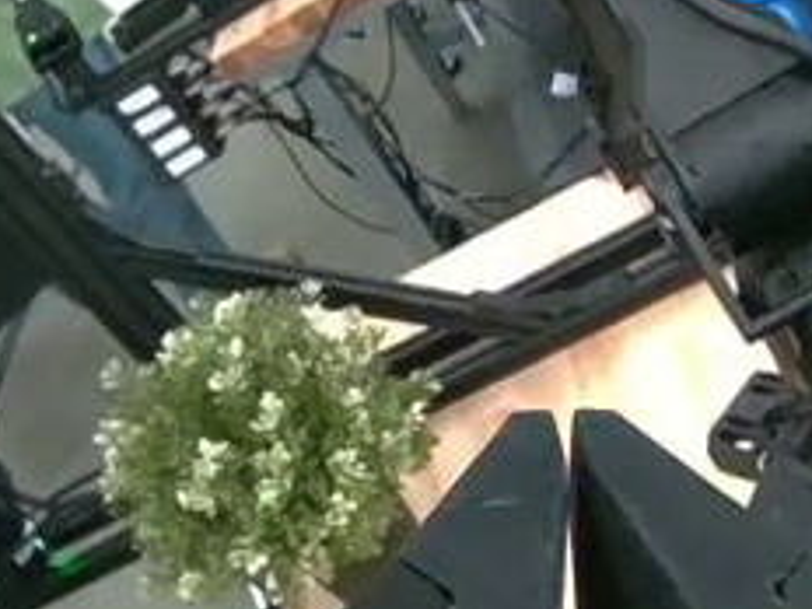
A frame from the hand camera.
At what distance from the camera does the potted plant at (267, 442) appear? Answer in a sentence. In camera coordinates, the potted plant at (267, 442) has a depth of 57.8 cm.
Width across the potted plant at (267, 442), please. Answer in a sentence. The width across the potted plant at (267, 442) works out to 17.9 cm.
